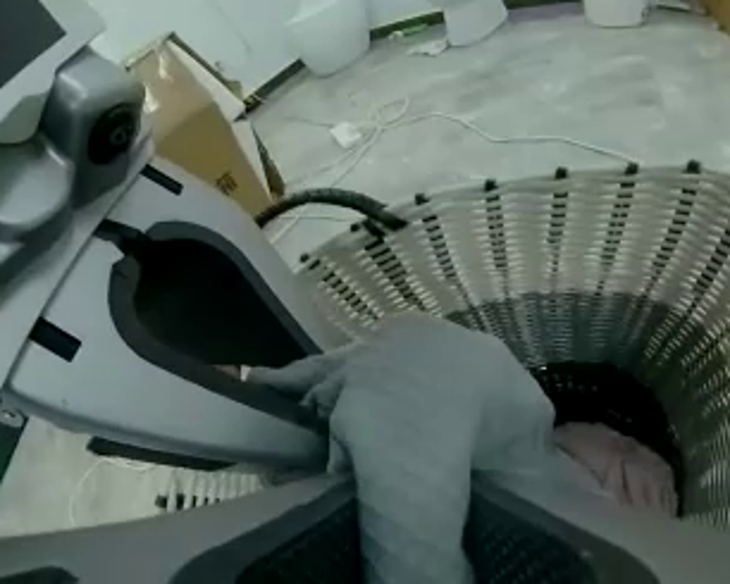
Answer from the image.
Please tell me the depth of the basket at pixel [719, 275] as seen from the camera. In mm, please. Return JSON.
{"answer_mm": 178}
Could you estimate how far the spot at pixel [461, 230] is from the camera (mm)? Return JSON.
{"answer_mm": 247}
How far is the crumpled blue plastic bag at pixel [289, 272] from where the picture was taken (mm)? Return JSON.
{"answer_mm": null}
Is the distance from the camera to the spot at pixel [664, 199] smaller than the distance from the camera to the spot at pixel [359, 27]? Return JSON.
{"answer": true}
